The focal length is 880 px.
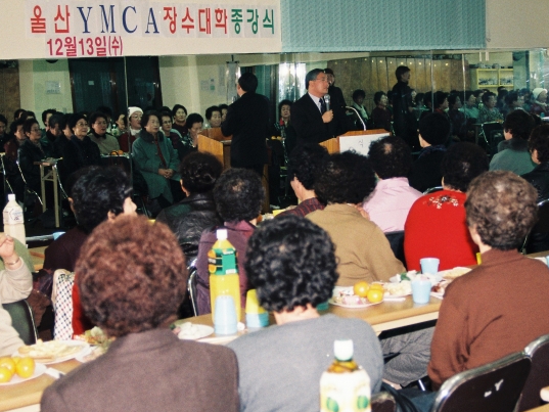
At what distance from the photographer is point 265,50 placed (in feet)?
30.2

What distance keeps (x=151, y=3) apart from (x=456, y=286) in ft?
20.2

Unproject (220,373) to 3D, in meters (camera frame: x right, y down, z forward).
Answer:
(-0.13, 0.40, 2.11)

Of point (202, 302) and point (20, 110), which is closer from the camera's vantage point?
point (202, 302)

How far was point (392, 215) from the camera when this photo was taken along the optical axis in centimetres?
521

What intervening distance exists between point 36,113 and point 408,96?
4.49m

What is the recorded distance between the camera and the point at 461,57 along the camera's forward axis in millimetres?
11071

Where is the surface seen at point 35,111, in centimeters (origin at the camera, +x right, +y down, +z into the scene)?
(-280, -110, 1037)

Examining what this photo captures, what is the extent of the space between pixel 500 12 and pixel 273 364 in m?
9.82

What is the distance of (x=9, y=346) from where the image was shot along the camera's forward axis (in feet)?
10.4

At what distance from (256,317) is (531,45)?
9.45 m

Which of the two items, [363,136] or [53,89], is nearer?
[363,136]

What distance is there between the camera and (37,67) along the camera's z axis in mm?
10209

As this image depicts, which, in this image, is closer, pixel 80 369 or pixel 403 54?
pixel 80 369

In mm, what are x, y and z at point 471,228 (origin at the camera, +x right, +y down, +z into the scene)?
(699, 80, 3100)

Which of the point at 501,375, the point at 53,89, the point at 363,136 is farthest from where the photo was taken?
the point at 53,89

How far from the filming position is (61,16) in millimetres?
7864

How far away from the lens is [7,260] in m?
3.73

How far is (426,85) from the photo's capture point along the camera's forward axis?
10898 millimetres

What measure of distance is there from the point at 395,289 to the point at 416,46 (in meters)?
7.12

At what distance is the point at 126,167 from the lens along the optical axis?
9694 mm

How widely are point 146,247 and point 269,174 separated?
8205mm

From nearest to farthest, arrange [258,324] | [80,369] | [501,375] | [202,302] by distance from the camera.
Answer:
1. [80,369]
2. [501,375]
3. [258,324]
4. [202,302]
